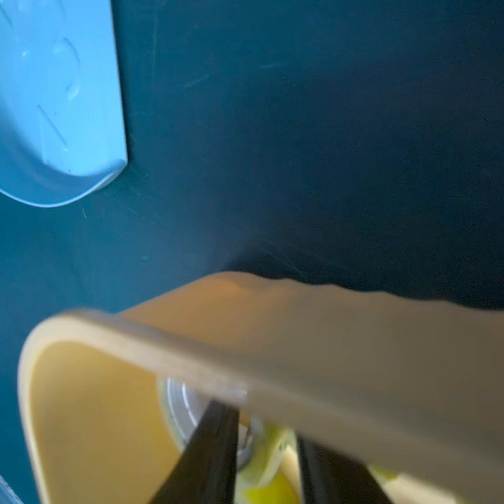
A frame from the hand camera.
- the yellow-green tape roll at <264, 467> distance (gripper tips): 23 mm.
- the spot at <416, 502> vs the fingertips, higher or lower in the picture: Lower.
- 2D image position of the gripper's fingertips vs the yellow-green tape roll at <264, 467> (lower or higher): Higher.
